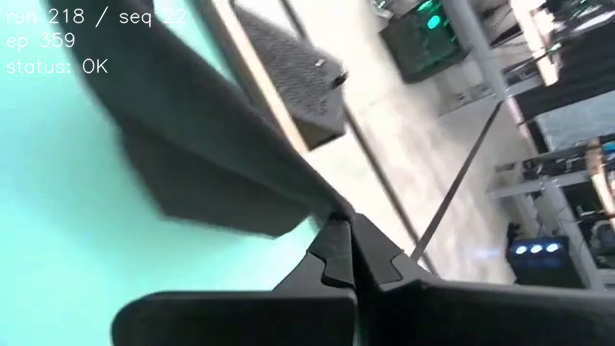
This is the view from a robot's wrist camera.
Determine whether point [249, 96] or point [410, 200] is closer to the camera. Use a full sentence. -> Between point [249, 96] and point [410, 200], the one more in the foreground is point [249, 96].
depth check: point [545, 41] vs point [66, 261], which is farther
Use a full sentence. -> Of the two, point [545, 41] and point [66, 261], the farther is point [545, 41].
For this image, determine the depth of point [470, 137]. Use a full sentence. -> In this image, the depth of point [470, 137] is roughly 312 cm.
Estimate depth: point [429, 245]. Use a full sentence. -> Measured from the camera, point [429, 245] is 205 cm away.
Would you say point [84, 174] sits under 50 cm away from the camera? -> Yep
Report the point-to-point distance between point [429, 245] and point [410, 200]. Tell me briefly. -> Straight-line distance, point [429, 245] to point [410, 200]: 32 cm.
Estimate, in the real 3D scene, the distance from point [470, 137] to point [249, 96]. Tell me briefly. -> Straight-line distance, point [470, 137] to point [249, 96]: 326 cm.
